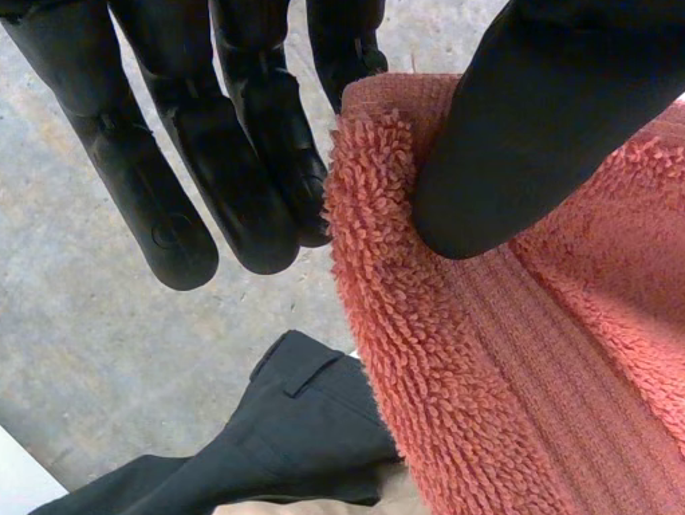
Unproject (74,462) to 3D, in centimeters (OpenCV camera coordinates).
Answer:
(-33.2, 25.4, 62.9)

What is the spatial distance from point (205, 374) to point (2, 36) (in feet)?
1.485

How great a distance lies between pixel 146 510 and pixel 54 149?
1.465ft

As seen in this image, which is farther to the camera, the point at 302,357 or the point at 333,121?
the point at 333,121

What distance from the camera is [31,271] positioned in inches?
23.62

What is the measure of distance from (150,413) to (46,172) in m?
0.317

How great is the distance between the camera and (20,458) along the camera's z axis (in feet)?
1.935

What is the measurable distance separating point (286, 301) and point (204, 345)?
0.118 m

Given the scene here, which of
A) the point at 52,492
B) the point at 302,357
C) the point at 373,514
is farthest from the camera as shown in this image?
the point at 52,492

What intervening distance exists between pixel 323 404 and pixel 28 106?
1.618ft

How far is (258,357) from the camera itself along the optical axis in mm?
678

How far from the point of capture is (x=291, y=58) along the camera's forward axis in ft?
2.158

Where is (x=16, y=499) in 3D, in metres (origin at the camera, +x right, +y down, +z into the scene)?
(-0.357, 0.266, 0.552)

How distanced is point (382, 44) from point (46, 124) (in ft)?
1.374

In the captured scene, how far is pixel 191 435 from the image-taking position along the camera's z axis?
664mm

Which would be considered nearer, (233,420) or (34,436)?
(233,420)

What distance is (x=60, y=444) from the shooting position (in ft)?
2.046

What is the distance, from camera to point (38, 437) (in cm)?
61.6

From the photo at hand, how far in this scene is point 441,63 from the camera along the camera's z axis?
2.323 feet

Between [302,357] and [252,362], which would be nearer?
[302,357]

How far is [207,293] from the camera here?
25.78 inches

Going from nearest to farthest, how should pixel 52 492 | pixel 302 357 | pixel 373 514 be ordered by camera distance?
pixel 373 514, pixel 302 357, pixel 52 492

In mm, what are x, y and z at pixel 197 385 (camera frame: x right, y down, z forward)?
(-185, 164, 661)
